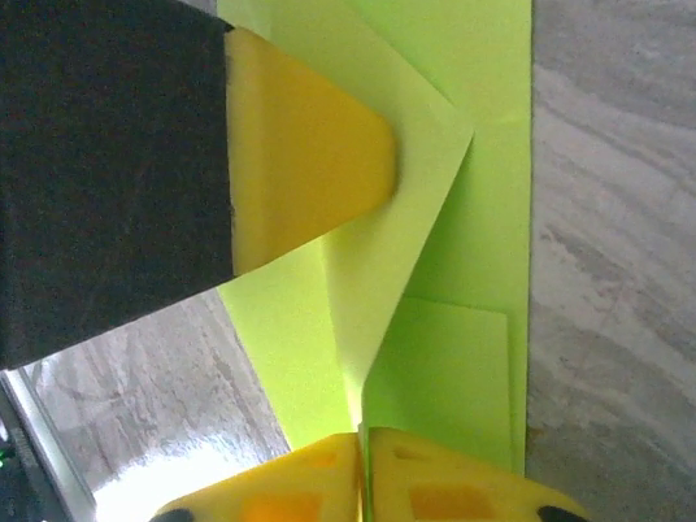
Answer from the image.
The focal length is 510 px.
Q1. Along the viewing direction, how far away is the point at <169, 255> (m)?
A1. 0.072

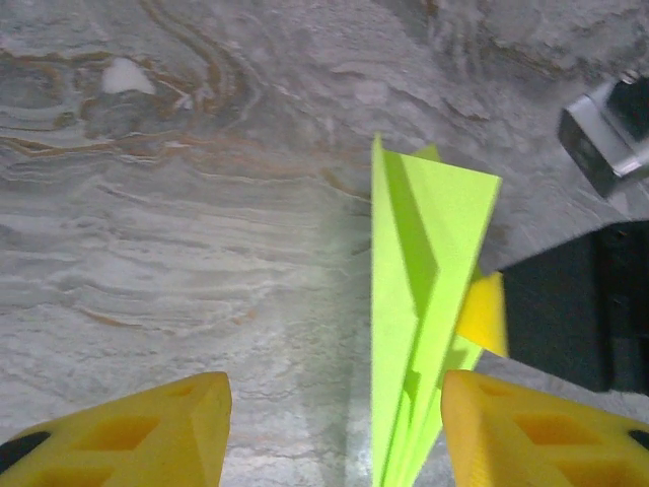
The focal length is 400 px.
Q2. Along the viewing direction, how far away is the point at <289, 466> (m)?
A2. 0.201

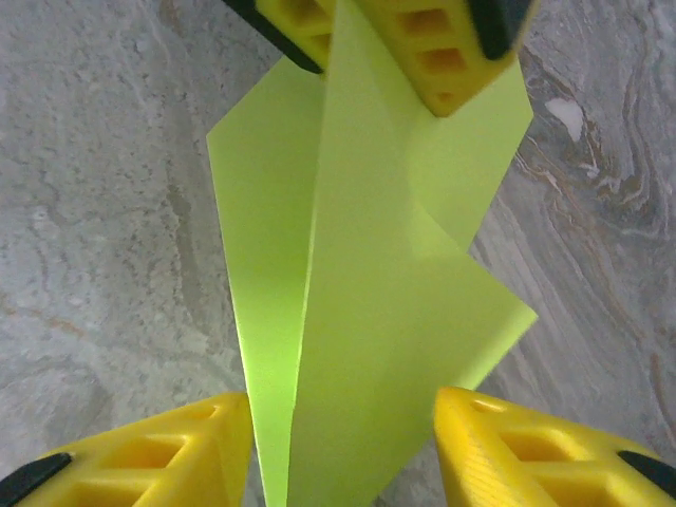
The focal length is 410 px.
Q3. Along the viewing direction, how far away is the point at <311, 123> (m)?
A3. 0.147

